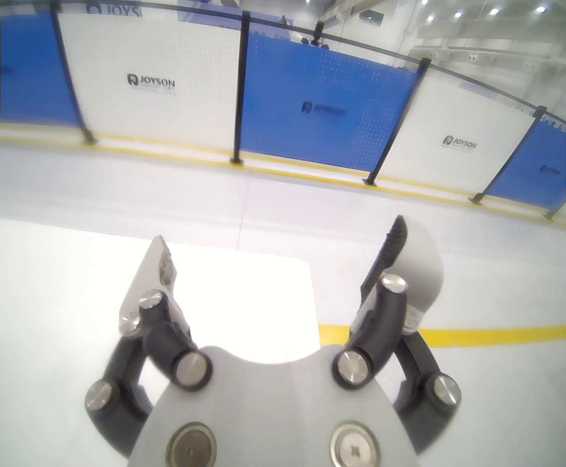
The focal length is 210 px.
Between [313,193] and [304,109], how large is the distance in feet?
2.428

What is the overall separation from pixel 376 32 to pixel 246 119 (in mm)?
1230

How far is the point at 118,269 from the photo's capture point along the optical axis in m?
0.395

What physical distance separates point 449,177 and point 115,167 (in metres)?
3.262

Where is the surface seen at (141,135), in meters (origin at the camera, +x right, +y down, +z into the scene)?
(-1.340, -0.828, 1.957)

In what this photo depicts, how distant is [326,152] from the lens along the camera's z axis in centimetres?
209.4

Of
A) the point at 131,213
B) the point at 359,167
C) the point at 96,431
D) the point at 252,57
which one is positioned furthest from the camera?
the point at 359,167

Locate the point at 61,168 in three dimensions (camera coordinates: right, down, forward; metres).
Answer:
(-1.788, -0.441, 1.592)

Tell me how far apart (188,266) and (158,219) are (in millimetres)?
1132

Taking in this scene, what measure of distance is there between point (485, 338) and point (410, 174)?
1.657 metres

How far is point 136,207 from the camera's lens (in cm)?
140.9

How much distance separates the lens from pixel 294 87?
5.680ft

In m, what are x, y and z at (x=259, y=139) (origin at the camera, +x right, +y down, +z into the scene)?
(-0.223, -0.788, 2.003)

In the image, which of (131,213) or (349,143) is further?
(349,143)

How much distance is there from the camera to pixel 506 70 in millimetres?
1662

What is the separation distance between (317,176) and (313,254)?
97.8 centimetres

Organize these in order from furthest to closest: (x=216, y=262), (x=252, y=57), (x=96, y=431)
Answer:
(x=252, y=57)
(x=216, y=262)
(x=96, y=431)

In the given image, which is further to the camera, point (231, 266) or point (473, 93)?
point (473, 93)

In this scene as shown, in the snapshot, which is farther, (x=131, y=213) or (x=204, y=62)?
(x=204, y=62)

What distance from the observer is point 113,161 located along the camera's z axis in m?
1.738

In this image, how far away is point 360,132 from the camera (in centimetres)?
197.5

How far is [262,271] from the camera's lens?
1.480ft

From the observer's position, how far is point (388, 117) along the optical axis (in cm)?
188.7
